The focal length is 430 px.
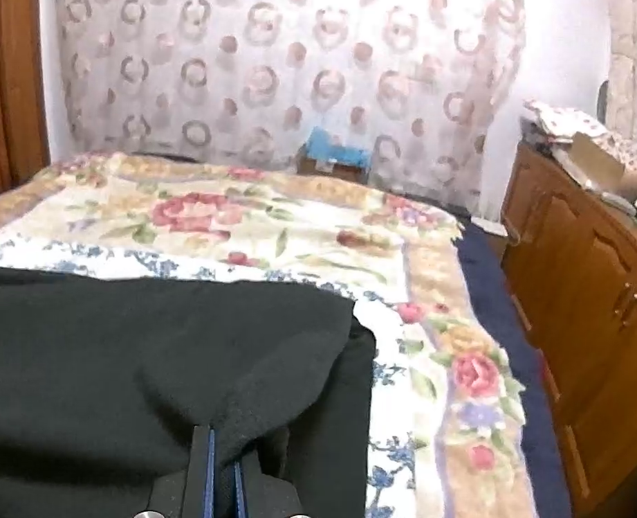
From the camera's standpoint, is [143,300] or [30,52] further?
[30,52]

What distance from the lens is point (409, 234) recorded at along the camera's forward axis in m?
1.219

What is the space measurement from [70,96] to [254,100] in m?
1.028

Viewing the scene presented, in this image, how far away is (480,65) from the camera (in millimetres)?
1760

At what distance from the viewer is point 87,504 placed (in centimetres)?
13.6

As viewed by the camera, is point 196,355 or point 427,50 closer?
point 196,355

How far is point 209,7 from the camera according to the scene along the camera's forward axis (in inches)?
68.52

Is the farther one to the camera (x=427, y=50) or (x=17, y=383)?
(x=427, y=50)

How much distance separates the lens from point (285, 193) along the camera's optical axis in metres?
1.313

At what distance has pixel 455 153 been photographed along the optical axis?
6.443 ft

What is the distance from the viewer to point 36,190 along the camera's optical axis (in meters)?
1.069

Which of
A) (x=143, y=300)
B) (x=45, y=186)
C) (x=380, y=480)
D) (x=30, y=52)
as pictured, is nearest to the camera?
(x=380, y=480)

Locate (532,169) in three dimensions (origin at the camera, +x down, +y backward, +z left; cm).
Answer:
(-44.2, -178.9, -100.9)

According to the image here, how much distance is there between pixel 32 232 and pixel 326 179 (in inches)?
37.10

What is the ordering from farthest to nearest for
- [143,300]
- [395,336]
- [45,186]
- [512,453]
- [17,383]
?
[45,186] > [512,453] > [395,336] > [143,300] > [17,383]

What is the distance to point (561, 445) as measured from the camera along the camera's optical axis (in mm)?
1167

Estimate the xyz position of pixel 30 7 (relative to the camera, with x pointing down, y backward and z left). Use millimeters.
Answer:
(-1379, -1531, 1321)

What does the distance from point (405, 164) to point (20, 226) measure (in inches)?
65.36

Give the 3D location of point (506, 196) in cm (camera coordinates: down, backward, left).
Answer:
(-34.9, -205.6, -98.5)

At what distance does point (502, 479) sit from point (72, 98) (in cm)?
244.6

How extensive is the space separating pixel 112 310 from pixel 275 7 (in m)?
1.938

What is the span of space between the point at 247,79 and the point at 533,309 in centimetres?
161.5

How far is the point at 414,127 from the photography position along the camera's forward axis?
193.9 centimetres
